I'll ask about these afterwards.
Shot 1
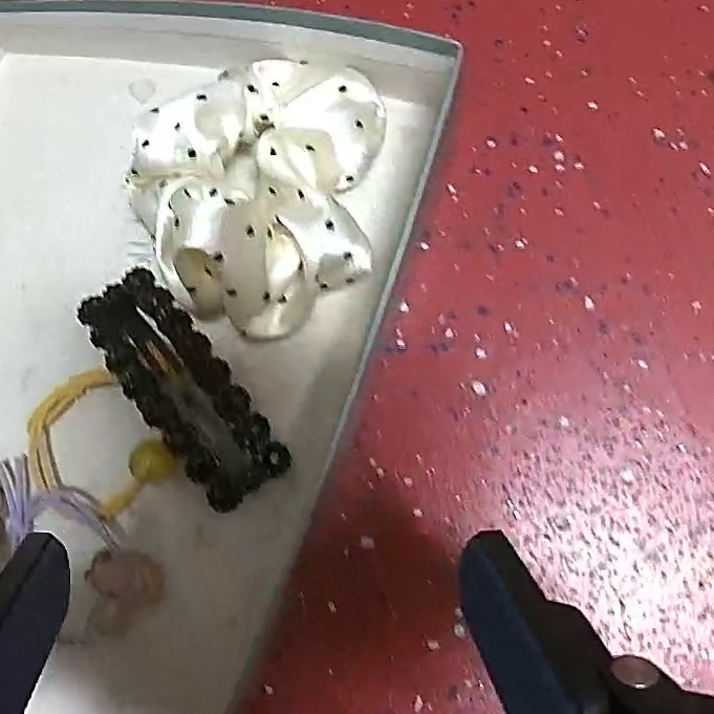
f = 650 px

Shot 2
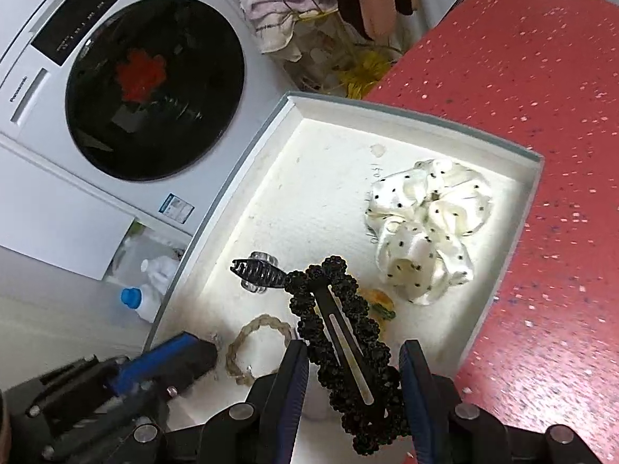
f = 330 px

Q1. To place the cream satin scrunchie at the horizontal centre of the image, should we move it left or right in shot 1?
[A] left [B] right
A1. B

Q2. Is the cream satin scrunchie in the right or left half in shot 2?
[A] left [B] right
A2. B

